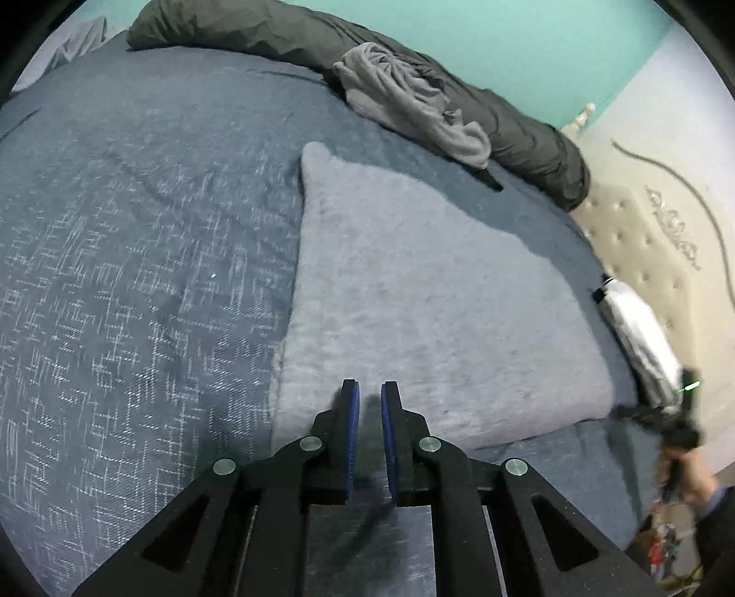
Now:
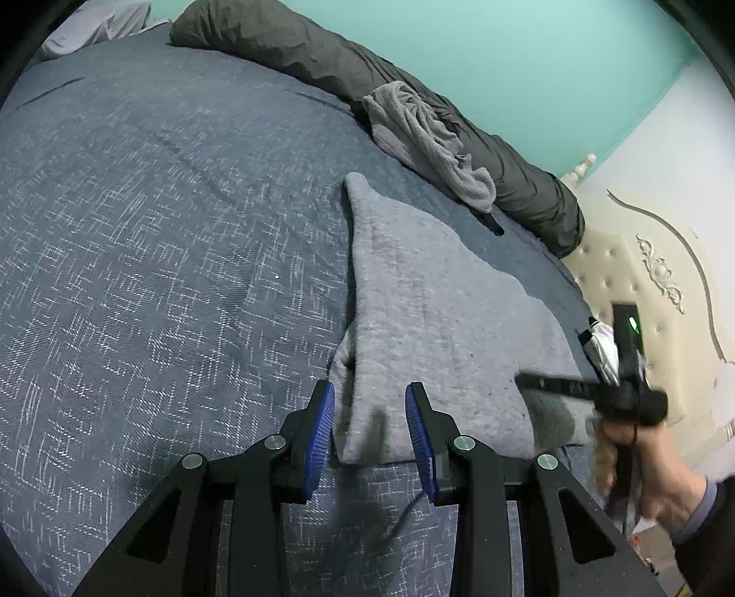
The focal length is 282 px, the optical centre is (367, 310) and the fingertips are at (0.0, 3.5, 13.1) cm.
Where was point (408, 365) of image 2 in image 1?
[350, 363]
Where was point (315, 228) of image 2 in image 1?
[264, 211]
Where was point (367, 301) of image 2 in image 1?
[301, 291]
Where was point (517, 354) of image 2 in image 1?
[516, 324]
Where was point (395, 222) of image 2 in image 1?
[355, 190]
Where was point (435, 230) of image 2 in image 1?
[414, 193]
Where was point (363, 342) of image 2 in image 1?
[290, 343]
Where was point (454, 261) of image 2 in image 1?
[437, 224]
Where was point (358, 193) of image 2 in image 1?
[308, 166]
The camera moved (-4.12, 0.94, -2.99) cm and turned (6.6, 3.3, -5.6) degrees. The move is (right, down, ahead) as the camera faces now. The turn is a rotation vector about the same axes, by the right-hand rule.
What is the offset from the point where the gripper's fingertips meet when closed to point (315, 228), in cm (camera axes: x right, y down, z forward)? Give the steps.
In image 1: (264, 211)
Lens distortion: too large to triangulate
Depth ≈ 23.7 cm
Right of the camera ≈ -4.5 cm
Down from the camera ≈ -7.3 cm
From the fingertips = (right, down, depth) - fingertips = (-4.5, -7.3, 23.7) - (0.0, 3.5, 13.1) = (-4.5, -10.8, 10.6) cm
If I closed now, would that point be between the fingertips? no
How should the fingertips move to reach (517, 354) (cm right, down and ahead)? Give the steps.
In image 1: (516, 324)
Lens distortion: too large to triangulate
Depth ≈ 29.1 cm
Right of the camera ≈ 17.4 cm
Down from the camera ≈ 5.1 cm
From the fingertips = (right, down, depth) - fingertips = (17.4, 5.1, 29.1) - (0.0, 3.5, 13.1) = (17.4, 1.6, 16.0) cm
If I closed now, would that point be between the fingertips? no
